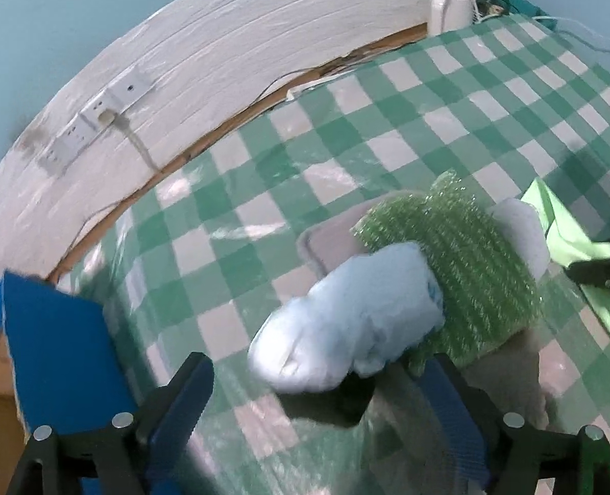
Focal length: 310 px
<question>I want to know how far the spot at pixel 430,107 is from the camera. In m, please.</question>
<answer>0.246 metres</answer>
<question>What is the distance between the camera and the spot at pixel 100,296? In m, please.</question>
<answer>0.249 metres</answer>
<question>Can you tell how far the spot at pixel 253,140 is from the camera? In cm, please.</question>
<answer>25.3 centimetres</answer>
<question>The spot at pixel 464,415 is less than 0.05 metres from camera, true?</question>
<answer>No</answer>
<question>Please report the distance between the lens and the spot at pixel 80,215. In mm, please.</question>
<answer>728 millimetres</answer>
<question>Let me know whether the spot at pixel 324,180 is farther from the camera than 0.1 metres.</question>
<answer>Yes</answer>
